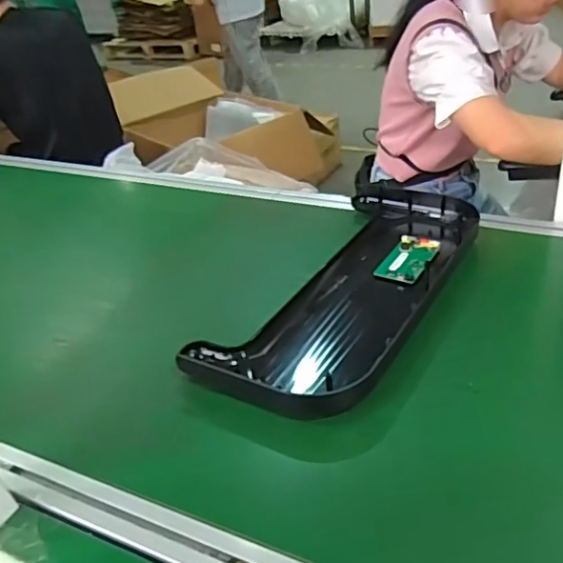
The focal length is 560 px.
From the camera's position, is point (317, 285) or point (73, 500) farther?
point (317, 285)

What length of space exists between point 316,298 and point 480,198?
834mm

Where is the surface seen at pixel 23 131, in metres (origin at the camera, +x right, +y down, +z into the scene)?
(-0.771, -0.450, 1.825)

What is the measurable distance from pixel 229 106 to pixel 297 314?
6.844ft

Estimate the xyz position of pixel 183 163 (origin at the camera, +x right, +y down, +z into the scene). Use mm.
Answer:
(-333, -412, 2049)

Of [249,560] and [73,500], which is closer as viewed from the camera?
[249,560]

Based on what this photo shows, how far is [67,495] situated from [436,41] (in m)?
0.920

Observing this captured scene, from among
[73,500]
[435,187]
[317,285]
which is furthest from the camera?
[435,187]

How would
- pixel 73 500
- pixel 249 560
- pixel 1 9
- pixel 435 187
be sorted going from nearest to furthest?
pixel 249 560 < pixel 73 500 < pixel 435 187 < pixel 1 9

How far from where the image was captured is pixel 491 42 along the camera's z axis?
107.8cm

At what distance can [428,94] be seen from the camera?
106.5 cm

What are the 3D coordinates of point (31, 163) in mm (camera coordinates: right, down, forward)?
(-555, -264, 1354)

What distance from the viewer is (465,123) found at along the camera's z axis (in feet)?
3.253

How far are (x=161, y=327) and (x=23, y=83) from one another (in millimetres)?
1051

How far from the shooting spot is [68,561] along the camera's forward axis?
0.501m

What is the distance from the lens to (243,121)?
8.300ft

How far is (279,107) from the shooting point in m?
2.507

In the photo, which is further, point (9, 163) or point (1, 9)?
point (1, 9)

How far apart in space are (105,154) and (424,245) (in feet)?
4.423

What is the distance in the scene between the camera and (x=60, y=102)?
1.830m

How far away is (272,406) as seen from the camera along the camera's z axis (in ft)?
1.975

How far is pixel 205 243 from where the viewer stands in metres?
1.176

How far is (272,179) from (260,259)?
0.855 metres
